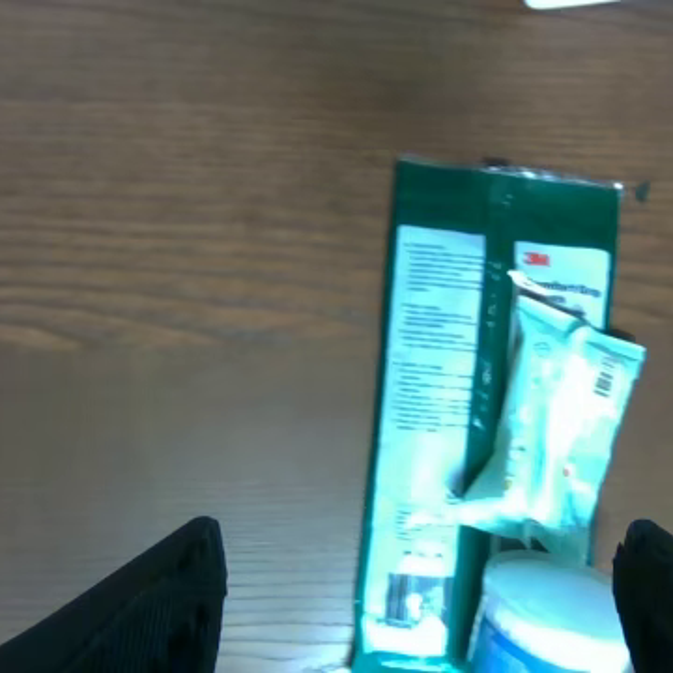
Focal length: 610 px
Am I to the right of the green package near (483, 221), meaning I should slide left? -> no
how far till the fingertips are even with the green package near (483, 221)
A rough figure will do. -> about 28 cm
